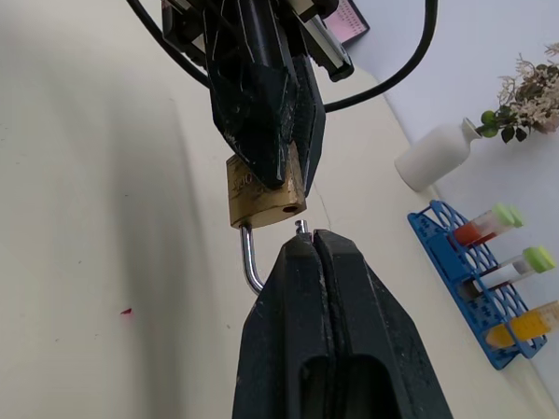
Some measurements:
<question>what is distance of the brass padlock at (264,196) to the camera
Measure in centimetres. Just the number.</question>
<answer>11.0</answer>
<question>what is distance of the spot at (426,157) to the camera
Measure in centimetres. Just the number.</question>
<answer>61.8</answer>
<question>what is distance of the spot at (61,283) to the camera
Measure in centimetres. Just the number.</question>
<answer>19.3</answer>
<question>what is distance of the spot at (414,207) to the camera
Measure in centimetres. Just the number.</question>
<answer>62.4</answer>
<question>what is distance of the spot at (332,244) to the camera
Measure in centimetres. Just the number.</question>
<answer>8.1</answer>
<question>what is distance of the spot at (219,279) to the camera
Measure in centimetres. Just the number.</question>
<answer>26.5</answer>
